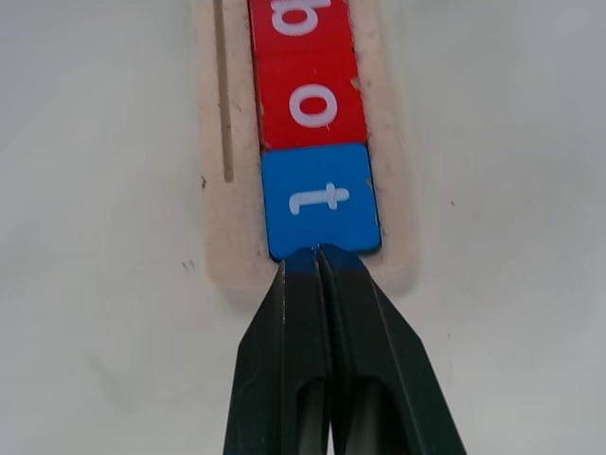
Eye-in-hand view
Camera-to-surface at 235,205 range? [cm] Answer in a sentence.
The photo places the surface at 235,205 at a depth of 11.5 cm.
distance from camera to the surface at 273,275? [cm] Answer in a sentence.
Measured from the camera, the surface at 273,275 is 11.0 cm away.
What is the distance between the camera and the surface at 239,378? [cm] Tell me briefly.
The depth of the surface at 239,378 is 6.1 cm.
Please tell me the depth of the surface at 79,373 as seen from the camera. [cm] Answer in a sentence.
Seen from the camera, the surface at 79,373 lies at a depth of 13.4 cm.
How far is the surface at 282,105 from where the picture was taken? [cm] Answer in a sentence.
The distance between the lens and the surface at 282,105 is 11.8 cm.
Camera-to-surface at 350,422 range? [cm] Answer in a sentence.
Measured from the camera, the surface at 350,422 is 6.2 cm away.
